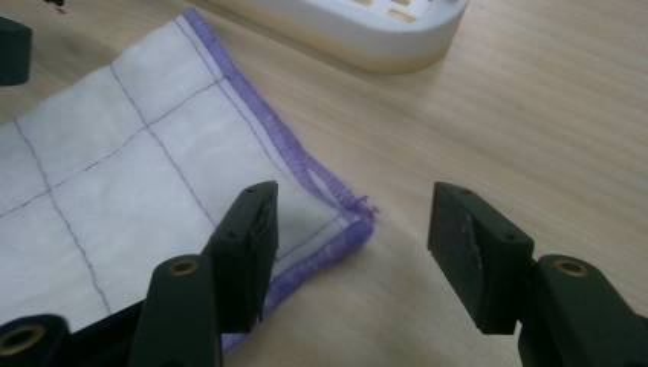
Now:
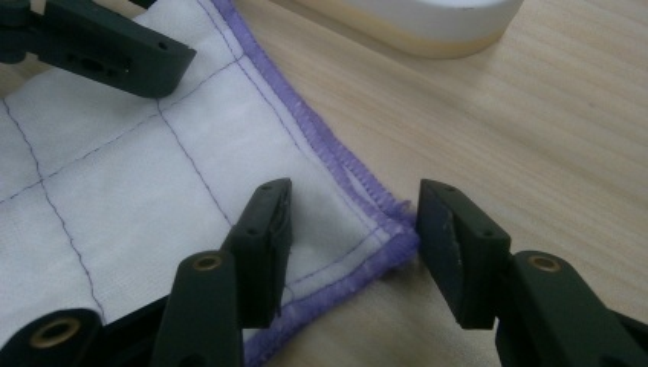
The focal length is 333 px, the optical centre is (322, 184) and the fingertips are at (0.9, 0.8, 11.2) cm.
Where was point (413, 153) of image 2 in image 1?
[370, 154]
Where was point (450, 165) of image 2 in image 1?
[401, 163]
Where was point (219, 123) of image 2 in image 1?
[201, 135]
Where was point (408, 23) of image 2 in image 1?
[362, 45]
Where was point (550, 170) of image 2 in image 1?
[486, 164]
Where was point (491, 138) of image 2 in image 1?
[436, 139]
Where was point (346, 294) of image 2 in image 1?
[309, 271]
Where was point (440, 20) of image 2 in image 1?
[387, 43]
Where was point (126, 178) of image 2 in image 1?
[124, 182]
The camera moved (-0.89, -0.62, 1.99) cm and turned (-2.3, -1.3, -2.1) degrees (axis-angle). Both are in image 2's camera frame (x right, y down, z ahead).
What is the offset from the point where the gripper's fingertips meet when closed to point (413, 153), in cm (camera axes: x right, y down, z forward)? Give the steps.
Match in image 1: (370, 154)
Lens distortion: small
Without the rotation = (370, 154) rotated by (2.3, 1.3, 2.1) degrees = (379, 142)
Parallax in x = 379 − 413 = -34 px
Pixels from centre = 379 − 322 = 57 px
Depth = (focal length × move right − pixels from centre × move ahead) ÷ parallax = (333 × (-0.89) − 57 × 1.99) ÷ (-34) = (-296.37 − 113.43) ÷ (-34) = -409.8 ÷ (-34) = 12.1 cm
Right of the camera = (x − centre x) × depth ÷ focal length = (413 − 322) × 12.1 ÷ 333 = 3.3 cm
Down from the camera = (y − centre y) × depth ÷ focal length = (153 − 184) × 12.1 ÷ 333 = -1.1 cm
From the fingertips = (right, down, depth) − fingertips = (3.3, -1.1, 12.1) − (0.9, 0.8, 11.2) = (2.4, -1.9, 0.9) cm
Between the fingers? maybe
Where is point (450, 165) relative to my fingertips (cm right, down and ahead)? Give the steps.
Match in image 1: (401, 163)
Lens distortion: small
Without the rotation = (401, 163) rotated by (2.3, 1.3, 2.1) degrees = (410, 152)
Parallax in x = 410 − 450 = -40 px
Pixels from centre = 410 − 322 = 88 px
Depth = (focal length × move right − pixels from centre × move ahead) ÷ parallax = (333 × (-0.89) − 88 × 1.99) ÷ (-40) = (-296.37 − 175.12) ÷ (-40) = -471.49 ÷ (-40) = 11.8 cm
Right of the camera = (x − centre x) × depth ÷ focal length = (450 − 322) × 11.8 ÷ 333 = 4.5 cm
Down from the camera = (y − centre y) × depth ÷ focal length = (165 − 184) × 11.8 ÷ 333 = -0.7 cm
From the fingertips = (right, down, depth) − fingertips = (4.5, -0.7, 11.8) − (0.9, 0.8, 11.2) = (3.6, -1.5, 0.6) cm
Between the fingers? maybe
